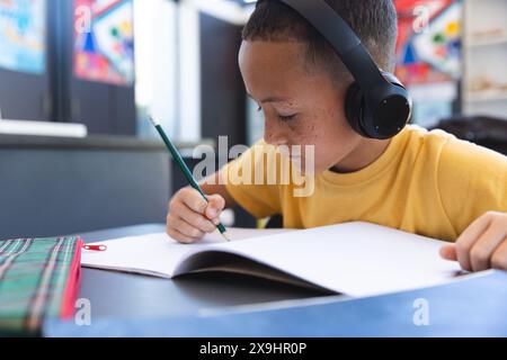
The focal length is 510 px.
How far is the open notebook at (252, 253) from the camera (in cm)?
40.8
